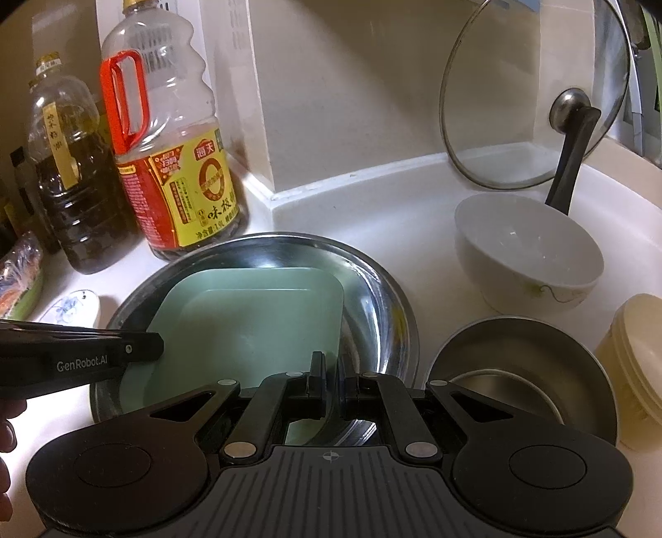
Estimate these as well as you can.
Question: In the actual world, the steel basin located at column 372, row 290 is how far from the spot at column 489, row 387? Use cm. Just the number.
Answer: 10.1

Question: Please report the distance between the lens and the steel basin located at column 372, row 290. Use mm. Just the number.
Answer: 199

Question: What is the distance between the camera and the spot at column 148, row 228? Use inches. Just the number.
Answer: 10.7

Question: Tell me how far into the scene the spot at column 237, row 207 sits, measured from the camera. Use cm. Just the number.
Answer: 32.2

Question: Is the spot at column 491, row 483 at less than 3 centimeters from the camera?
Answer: no

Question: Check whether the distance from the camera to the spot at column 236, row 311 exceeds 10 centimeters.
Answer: yes

